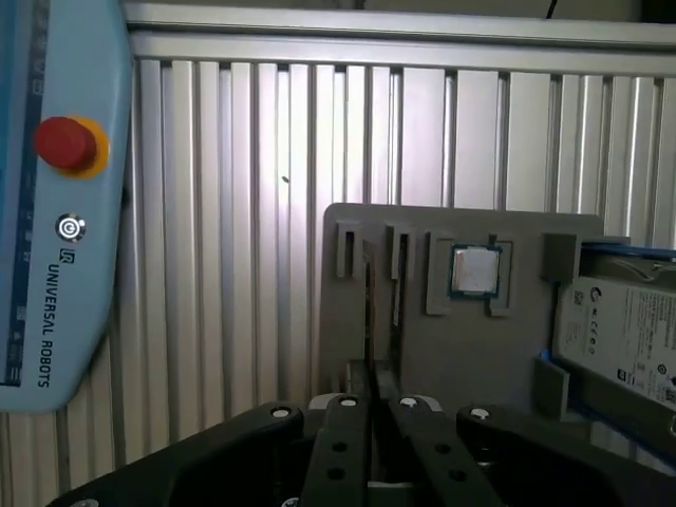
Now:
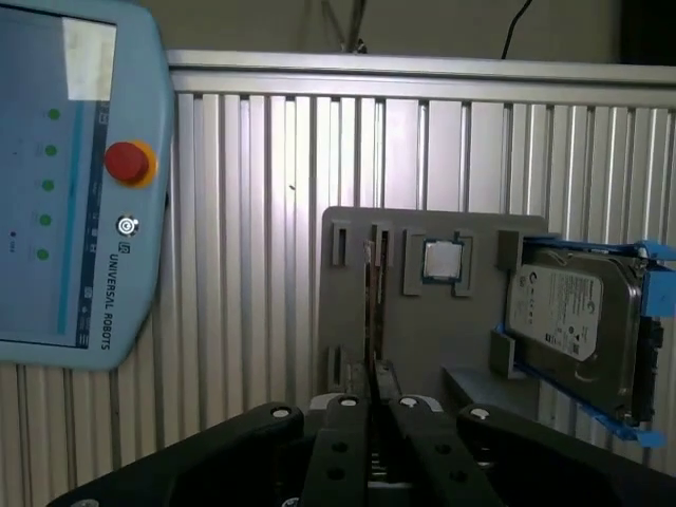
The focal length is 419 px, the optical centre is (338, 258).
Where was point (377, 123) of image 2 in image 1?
[392, 98]
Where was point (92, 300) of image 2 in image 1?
[25, 324]
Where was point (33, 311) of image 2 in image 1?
out of view
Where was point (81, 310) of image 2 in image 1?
[13, 336]
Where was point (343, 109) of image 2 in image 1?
[350, 80]
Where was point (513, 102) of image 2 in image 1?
[562, 73]
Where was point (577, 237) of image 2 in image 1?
[640, 241]
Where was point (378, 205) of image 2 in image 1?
[393, 201]
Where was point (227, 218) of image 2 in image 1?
[204, 217]
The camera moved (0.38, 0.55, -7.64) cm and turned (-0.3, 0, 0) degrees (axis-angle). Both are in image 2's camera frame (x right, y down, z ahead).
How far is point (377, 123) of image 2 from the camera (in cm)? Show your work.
Same point in image 1: (392, 98)
Lens distortion: small
With the camera's turn undone = (392, 98) rotated by (0.3, 0, 0) degrees = (392, 95)
Parallax in y = 95 − 123 = -28 px
Pixels from centre = 95 − 258 = -163 px
Depth = (focal length × move down − pixels from centre × move ahead) ÷ parallax = (419 × 0.55 − (-163) × (-7.64)) ÷ (-28) = (230.45 − 1245.32) ÷ (-28) = -1014.87 ÷ (-28) = 36.2 cm
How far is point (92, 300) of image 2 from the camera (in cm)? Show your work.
Same point in image 1: (25, 324)
Lens distortion: small
With the camera's turn undone = (25, 324) rotated by (0.3, 0, 0) degrees = (25, 322)
Parallax in x = 25 − 92 = -67 px
Pixels from centre = 25 − 338 = -313 px
Depth = (focal length × move right − pixels from centre × move ahead) ÷ parallax = (419 × 0.38 − (-313) × (-7.64)) ÷ (-67) = (159.22 − 2391.32) ÷ (-67) = -2232.1 ÷ (-67) = 33.3 cm
